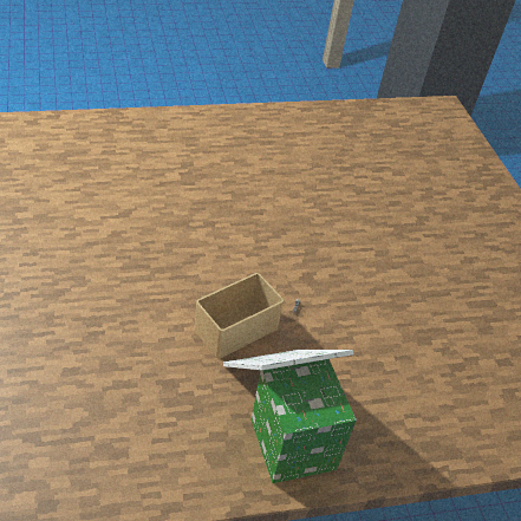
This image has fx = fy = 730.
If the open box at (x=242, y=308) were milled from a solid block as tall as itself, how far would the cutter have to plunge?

About 6 centimetres.

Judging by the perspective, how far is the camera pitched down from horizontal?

About 45°.

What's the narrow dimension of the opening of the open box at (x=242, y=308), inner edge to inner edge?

About 7 centimetres.

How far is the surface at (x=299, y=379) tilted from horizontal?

About 0°.

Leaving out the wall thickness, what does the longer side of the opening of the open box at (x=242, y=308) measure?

About 11 centimetres.

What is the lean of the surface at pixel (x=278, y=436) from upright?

About 0°.

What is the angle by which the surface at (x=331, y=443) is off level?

About 90°.

